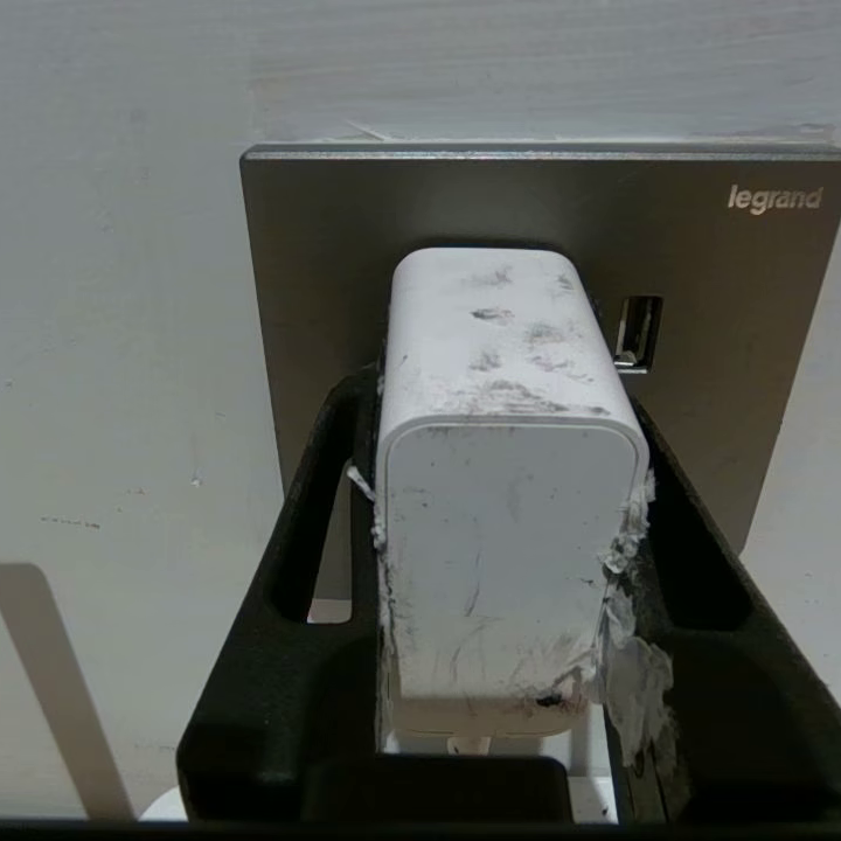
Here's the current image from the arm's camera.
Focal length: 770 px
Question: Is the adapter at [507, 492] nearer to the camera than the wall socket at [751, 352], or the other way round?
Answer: the adapter

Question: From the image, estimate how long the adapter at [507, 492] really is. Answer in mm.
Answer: Around 71 millimeters long.

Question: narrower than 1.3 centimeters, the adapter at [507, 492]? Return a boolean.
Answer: False

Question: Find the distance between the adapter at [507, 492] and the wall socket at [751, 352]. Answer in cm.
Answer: That's roughly 6.0 centimeters.

